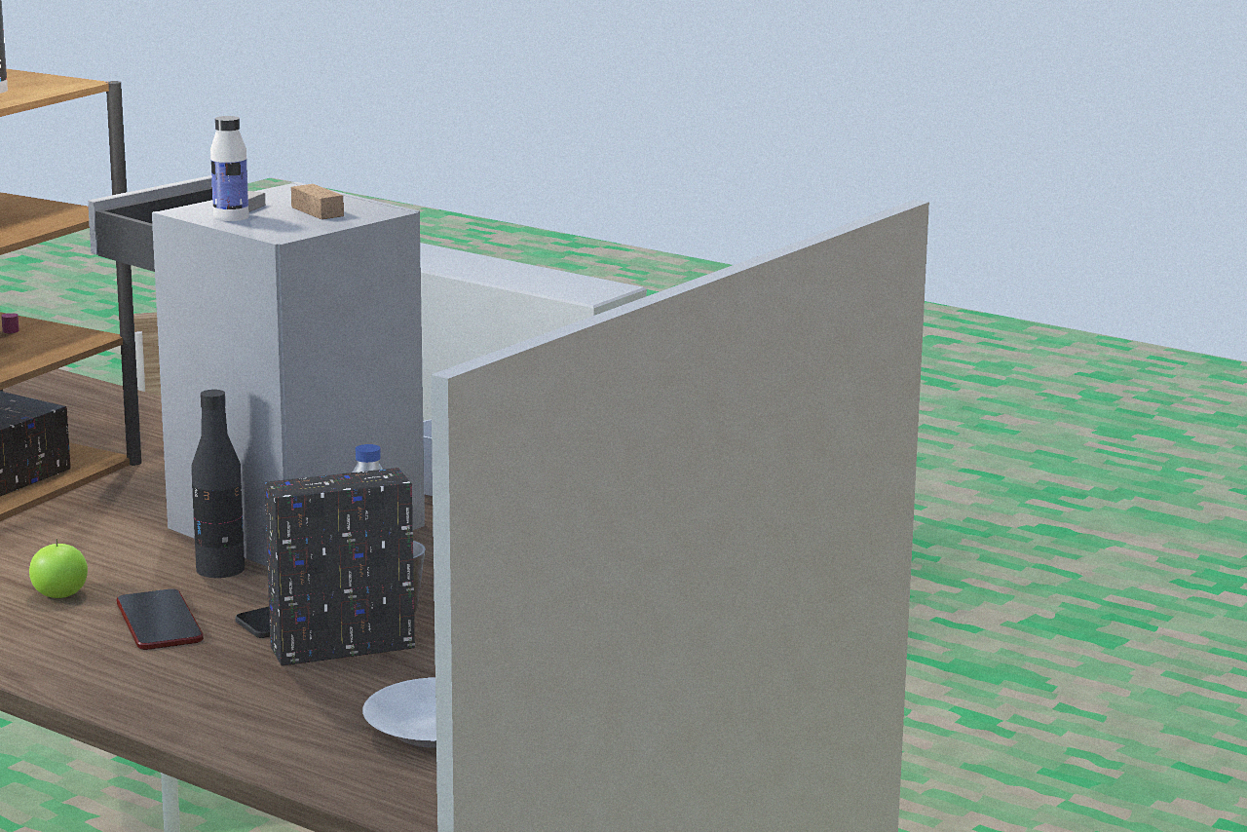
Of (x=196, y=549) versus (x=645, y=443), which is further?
(x=196, y=549)

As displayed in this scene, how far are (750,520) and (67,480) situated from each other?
1115 millimetres

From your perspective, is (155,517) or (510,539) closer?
(510,539)

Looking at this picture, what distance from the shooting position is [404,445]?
10.465ft

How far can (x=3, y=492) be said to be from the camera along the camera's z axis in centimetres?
331.5

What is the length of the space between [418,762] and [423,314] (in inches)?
85.54

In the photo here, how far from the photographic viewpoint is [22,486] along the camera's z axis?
334.5cm

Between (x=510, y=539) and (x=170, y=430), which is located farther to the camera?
(x=170, y=430)

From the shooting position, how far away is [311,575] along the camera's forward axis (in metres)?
2.799

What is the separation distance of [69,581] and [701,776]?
0.816 meters

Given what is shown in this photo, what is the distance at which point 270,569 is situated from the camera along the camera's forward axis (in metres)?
2.824

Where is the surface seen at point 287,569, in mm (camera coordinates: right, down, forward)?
(-377, 172, 2787)

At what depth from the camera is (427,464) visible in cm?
334.9

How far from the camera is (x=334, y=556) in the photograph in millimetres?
2802

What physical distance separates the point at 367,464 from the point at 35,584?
42.5cm

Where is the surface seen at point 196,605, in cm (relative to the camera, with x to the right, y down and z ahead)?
(-51.5, 22.8, 298.7)

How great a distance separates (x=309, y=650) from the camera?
2.826 meters
